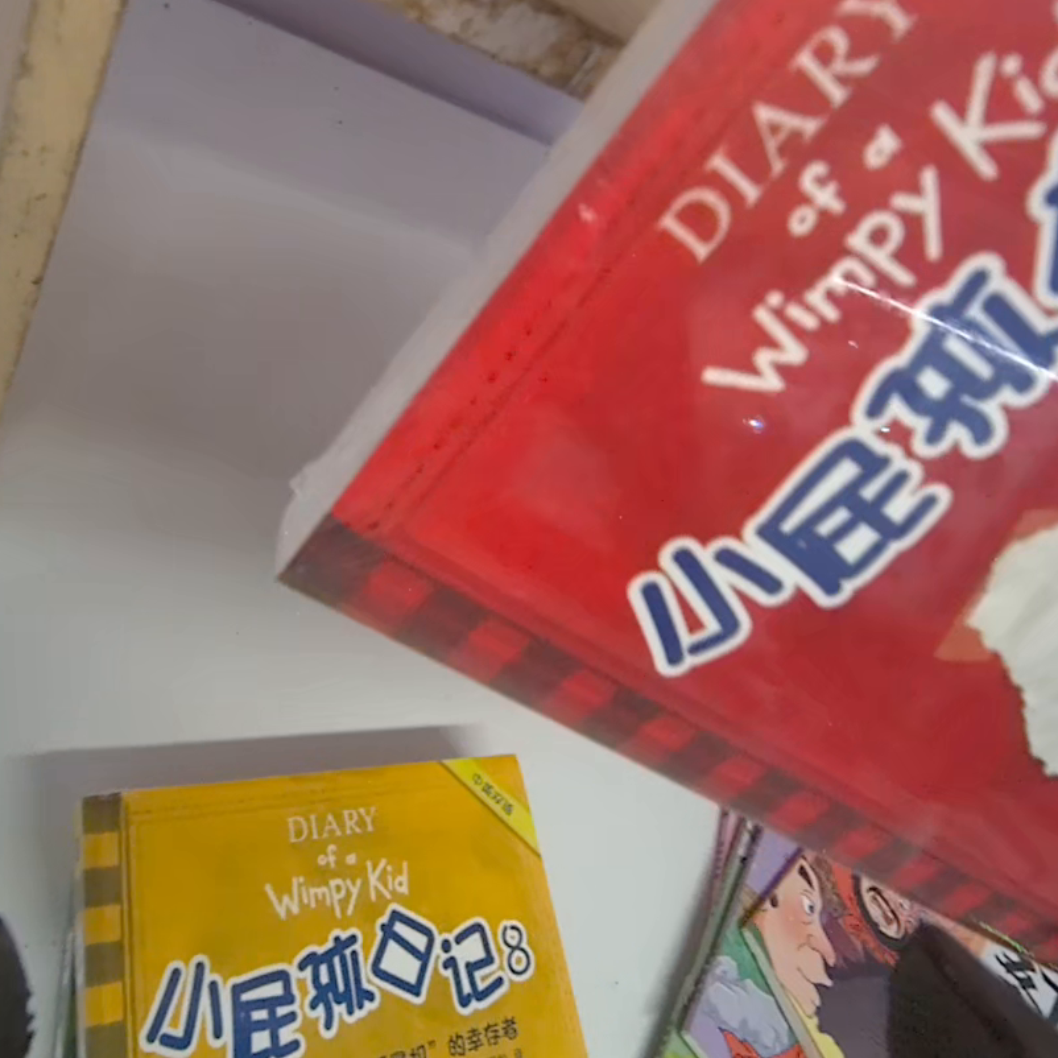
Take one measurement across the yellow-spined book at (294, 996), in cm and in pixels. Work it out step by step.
True size: about 14.5 cm
Edge pixels: (79, 1001), (570, 991)
Size in the image = sqrt((570 - 79)^2 + (1001 - 991)^2) = 491 px
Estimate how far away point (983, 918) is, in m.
0.17
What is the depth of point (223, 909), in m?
0.24
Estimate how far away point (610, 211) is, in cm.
9.4
